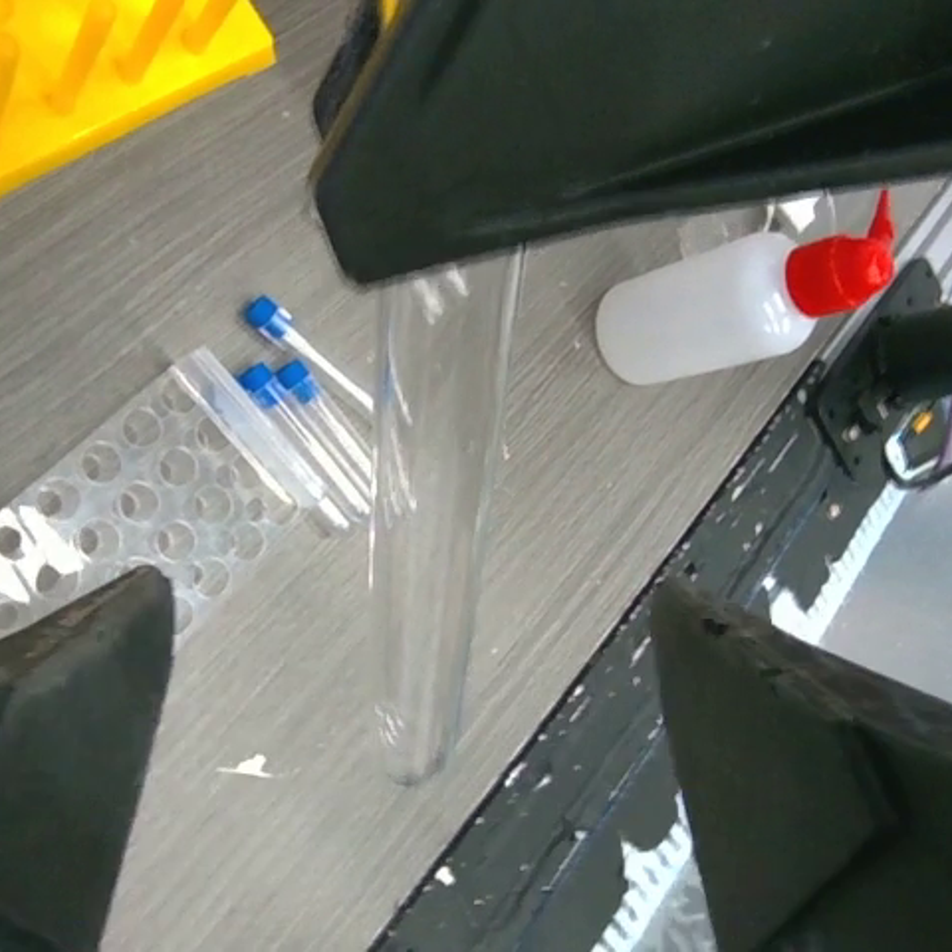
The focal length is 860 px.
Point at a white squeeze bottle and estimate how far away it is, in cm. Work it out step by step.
Pixel: (722, 308)
Edges: (599, 348), (892, 254)
Span in the image = √((892 − 599)² + (348 − 254)²) = 308 px
Physical span ≈ 15.0 cm
Distance = focal length × physical span / span in the image = 860 × 15.0 / 308 = 41.9 cm
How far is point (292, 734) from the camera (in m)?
0.361
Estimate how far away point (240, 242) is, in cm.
36.5
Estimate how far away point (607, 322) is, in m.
0.464
